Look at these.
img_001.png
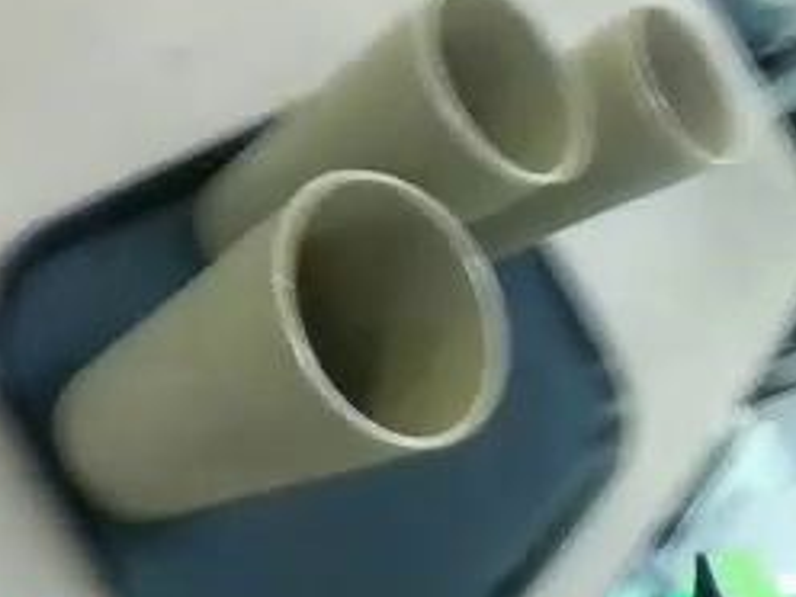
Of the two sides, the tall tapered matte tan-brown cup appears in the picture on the left.
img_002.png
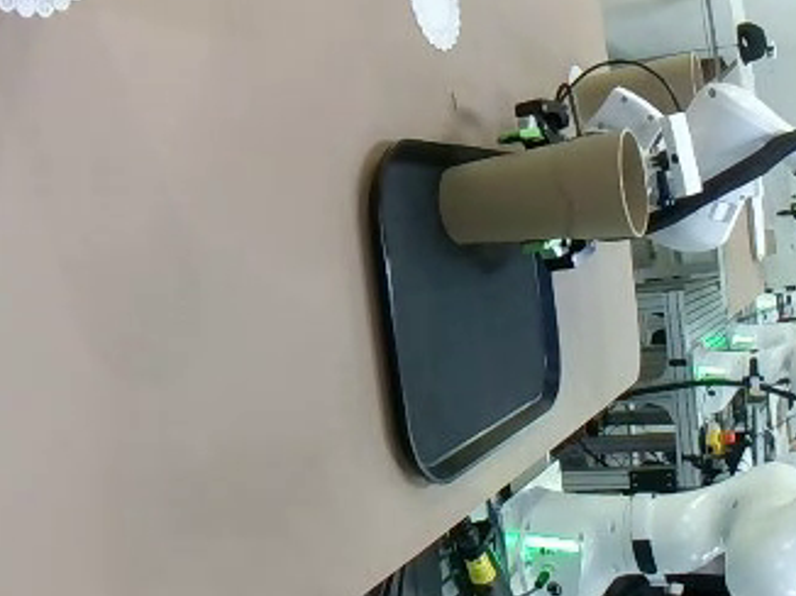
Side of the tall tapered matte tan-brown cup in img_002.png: right.
